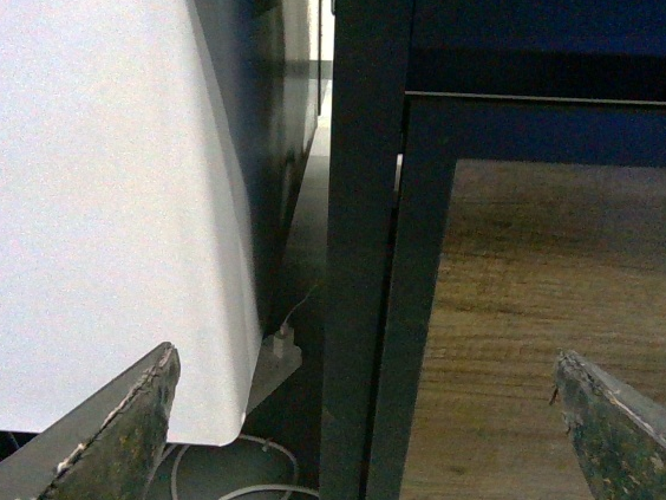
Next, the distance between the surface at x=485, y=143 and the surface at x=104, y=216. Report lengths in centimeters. About 19.9 centimeters
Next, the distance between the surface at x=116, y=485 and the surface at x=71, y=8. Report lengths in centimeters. About 19.7 centimeters
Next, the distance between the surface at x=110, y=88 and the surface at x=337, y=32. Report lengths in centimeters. About 10.5 centimeters
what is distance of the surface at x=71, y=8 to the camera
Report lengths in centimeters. About 19.4 centimeters
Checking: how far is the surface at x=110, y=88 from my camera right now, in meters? About 0.212 meters
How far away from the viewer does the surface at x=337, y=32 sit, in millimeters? About 201 millimeters
